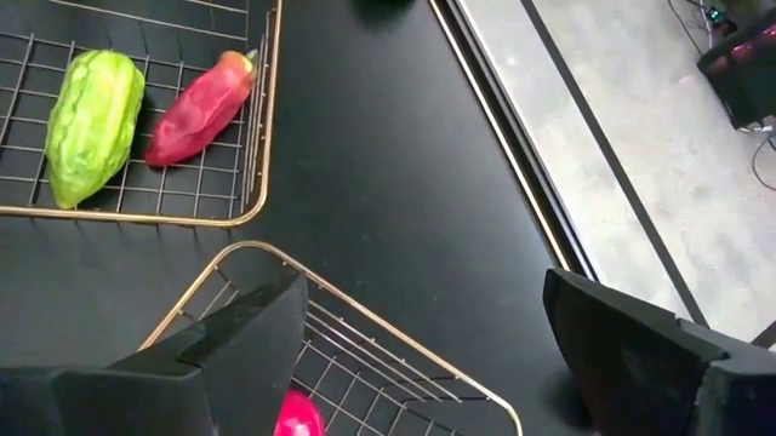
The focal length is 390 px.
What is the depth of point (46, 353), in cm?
28.0
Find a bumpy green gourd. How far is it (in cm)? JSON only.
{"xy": [90, 121], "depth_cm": 28.6}
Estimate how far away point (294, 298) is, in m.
0.093
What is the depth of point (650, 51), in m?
2.214
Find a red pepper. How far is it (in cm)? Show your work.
Position in the image: (199, 108)
Edge pixels: (149, 164), (252, 61)
Size in pixels = √((252 − 149)² + (164 − 61)²) = 146 px
True size ≈ 12.7 cm
Distance from the camera = focal length × true size ÷ size in pixels = 390 × 12.7 ÷ 146 = 33.9 cm
